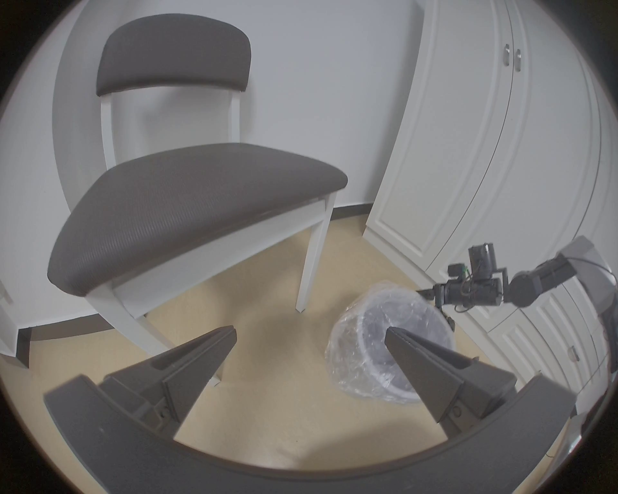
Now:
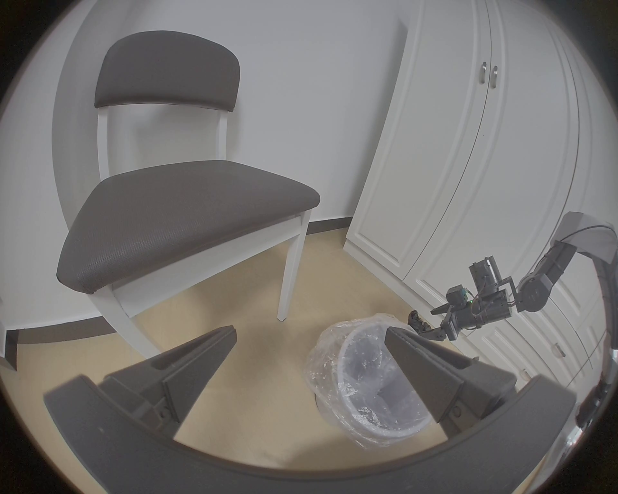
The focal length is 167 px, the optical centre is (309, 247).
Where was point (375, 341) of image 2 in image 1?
hidden
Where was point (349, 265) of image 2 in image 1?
[369, 254]
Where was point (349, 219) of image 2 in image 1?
[369, 205]
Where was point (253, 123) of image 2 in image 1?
[267, 105]
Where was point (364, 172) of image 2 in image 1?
[384, 156]
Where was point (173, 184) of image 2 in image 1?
[182, 166]
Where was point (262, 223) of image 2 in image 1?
[285, 206]
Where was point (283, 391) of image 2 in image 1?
[301, 386]
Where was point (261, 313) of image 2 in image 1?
[279, 303]
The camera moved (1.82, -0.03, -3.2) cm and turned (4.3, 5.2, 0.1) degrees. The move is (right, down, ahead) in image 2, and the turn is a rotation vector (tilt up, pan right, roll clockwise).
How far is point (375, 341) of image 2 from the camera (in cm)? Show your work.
Same point in image 1: hidden, so can't triangulate
Estimated depth ≈ 31.8 cm
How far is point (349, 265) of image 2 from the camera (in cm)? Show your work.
Same point in image 1: (369, 254)
Lens distortion: small
Without the rotation = (369, 254) rotated by (-4.3, -5.2, -0.1) degrees = (353, 266)
Disparity in x = 353 - 349 = 4 px, too small to triangulate
Estimated depth ≈ 89.5 cm
